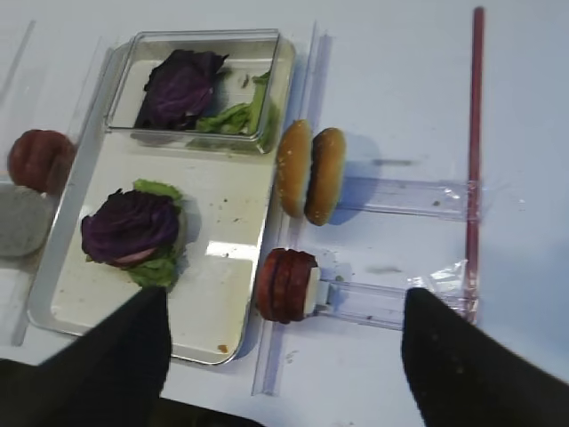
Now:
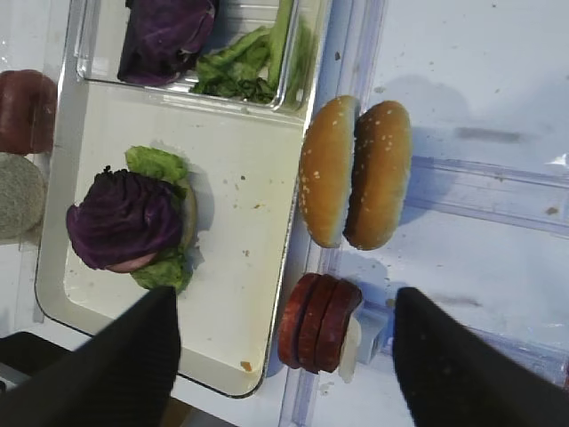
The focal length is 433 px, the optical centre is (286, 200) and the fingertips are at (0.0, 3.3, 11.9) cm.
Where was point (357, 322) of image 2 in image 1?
[316, 275]
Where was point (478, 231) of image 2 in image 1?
[392, 221]
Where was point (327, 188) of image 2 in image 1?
[297, 160]
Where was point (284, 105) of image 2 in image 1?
[259, 143]
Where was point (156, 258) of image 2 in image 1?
[154, 253]
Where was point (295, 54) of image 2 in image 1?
[268, 114]
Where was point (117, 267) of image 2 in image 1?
[121, 259]
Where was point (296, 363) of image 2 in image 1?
[271, 310]
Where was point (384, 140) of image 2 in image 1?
[329, 141]
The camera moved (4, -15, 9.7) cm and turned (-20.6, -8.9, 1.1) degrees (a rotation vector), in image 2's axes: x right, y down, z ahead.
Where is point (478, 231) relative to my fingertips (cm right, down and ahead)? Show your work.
In image 1: (392, 221)
Lens distortion: small
Corrected for the turn = (392, 221) rotated by (20.6, 8.9, -1.1) degrees = (474, 54)
Disparity in y = 54 - 231 = -177 px
Pixels from centre = 54 - 200 = -146 px
Depth = (focal length * move down - pixels from centre * move ahead) / disparity = (433 * (-15) - (-146) * 9.7) / (-177) = (-6495 - (-1416.2)) / (-177) = -5078.8 / (-177) = 28.7 cm
Right of the camera = (x - centre x) * depth / focal length = (478 - 286) * 28.7 / 433 = 12.7 cm
Down from the camera = (y - centre y) * depth / focal length = (231 - 200) * 28.7 / 433 = 2.1 cm
From the fingertips = (right, down, depth) - fingertips = (12.7, 2.1, 28.7) - (0.0, 3.3, 11.9) = (12.7, -1.2, 16.8) cm
Between the fingers? no
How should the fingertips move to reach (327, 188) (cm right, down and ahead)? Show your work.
In image 1: (297, 160)
Lens distortion: small
Corrected for the turn = (297, 160) rotated by (20.6, 8.9, -1.1) degrees = (368, -14)
Disparity in y = -14 - 188 = -202 px
Pixels from centre = -14 - 200 = -214 px
Depth = (focal length * move down - pixels from centre * move ahead) / disparity = (433 * (-15) - (-214) * 9.7) / (-202) = (-6495 - (-2075.8)) / (-202) = -4419.2 / (-202) = 21.9 cm
Right of the camera = (x - centre x) * depth / focal length = (327 - 286) * 21.9 / 433 = 2.1 cm
Down from the camera = (y - centre y) * depth / focal length = (188 - 200) * 21.9 / 433 = -0.6 cm
From the fingertips = (right, down, depth) - fingertips = (2.1, -0.6, 21.9) - (0.0, 3.3, 11.9) = (2.1, -3.9, 10.0) cm
Between the fingers? no
